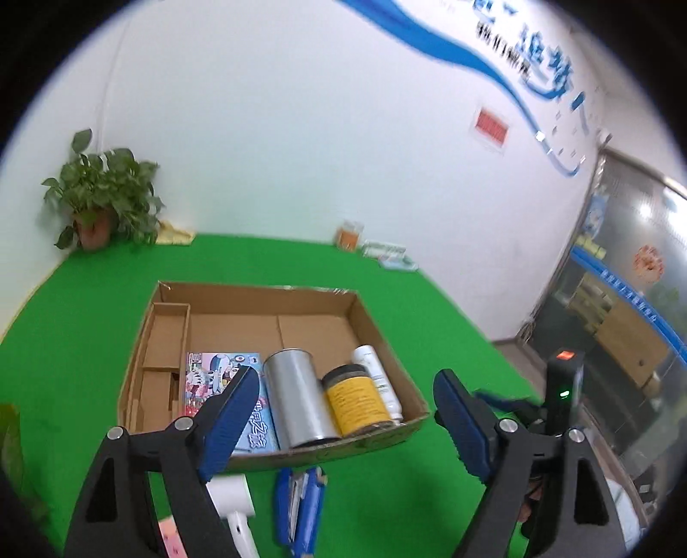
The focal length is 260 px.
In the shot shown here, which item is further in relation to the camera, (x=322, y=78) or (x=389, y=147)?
(x=389, y=147)

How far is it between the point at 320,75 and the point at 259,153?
352 mm

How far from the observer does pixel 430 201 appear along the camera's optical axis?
3.535 ft

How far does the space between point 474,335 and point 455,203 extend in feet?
2.25

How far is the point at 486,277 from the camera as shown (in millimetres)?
1502

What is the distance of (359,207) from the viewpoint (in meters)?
1.01

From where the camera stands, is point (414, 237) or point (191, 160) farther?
point (414, 237)

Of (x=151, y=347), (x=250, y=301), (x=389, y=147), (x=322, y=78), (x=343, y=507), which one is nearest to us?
(x=343, y=507)

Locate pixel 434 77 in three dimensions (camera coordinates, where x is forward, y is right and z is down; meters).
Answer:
(0.734, 0.358, -0.873)

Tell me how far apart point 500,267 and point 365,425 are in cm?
157.6

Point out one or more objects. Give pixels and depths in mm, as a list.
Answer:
- box (382, 347): 497 mm

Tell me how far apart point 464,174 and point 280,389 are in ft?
3.85

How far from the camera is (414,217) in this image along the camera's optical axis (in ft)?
3.64

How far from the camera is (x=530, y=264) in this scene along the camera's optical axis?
5.227 feet

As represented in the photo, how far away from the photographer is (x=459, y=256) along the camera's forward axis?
4.351ft

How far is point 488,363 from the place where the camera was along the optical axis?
2.066 feet

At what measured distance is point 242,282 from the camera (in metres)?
0.66

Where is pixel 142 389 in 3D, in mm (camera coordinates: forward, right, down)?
(276, -285, 131)
